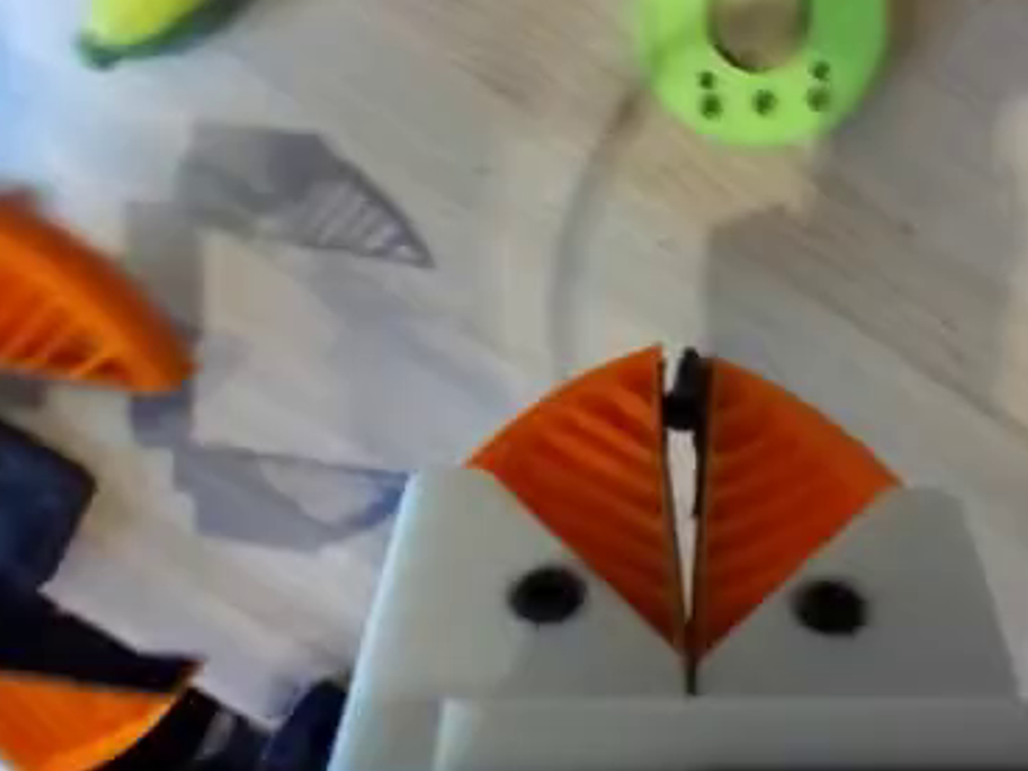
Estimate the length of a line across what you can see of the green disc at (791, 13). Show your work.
Real size ~ 8.6 cm
Endpoints: (638, 13), (886, 13)
Size in the image = 886 - 638 = 248 px
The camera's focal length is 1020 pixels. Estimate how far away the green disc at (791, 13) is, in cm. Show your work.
Distance = focal length * real size / size in the image = 1020 * 8.6 / 248 = 35.4 cm
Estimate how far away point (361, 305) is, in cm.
41.8
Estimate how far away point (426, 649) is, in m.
0.163
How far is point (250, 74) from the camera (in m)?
0.396
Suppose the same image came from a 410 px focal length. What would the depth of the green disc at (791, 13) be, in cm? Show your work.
Distance = focal length * real size / size in the image = 410 * 8.6 / 248 = 14.2 cm
